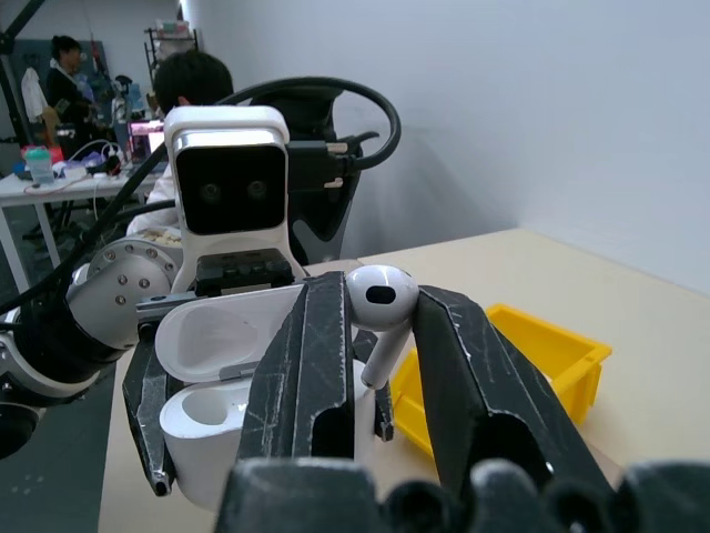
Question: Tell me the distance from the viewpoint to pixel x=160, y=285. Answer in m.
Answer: Its depth is about 0.235 m.

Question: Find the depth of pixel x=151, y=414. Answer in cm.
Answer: I'd estimate 12.1 cm.

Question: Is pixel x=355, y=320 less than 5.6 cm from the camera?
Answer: No.

